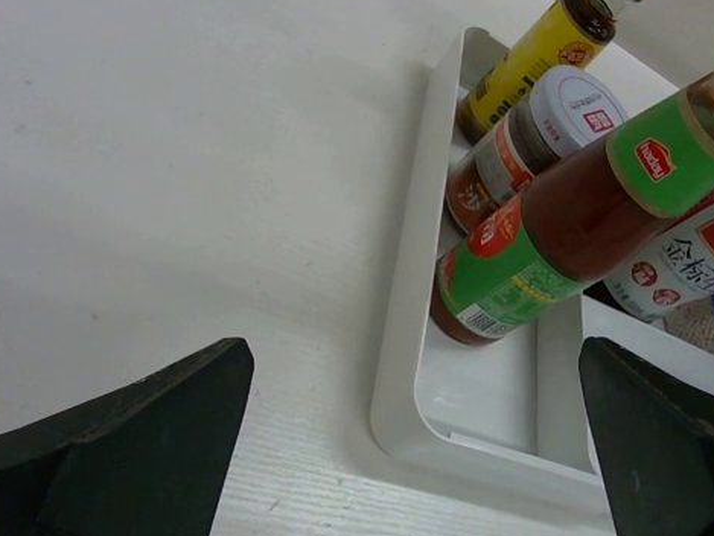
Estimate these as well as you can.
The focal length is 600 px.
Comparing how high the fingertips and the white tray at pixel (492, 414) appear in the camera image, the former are higher.
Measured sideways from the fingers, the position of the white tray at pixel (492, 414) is 36 mm right.
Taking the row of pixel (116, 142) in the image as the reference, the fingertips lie below it.
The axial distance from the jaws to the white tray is 59 mm.
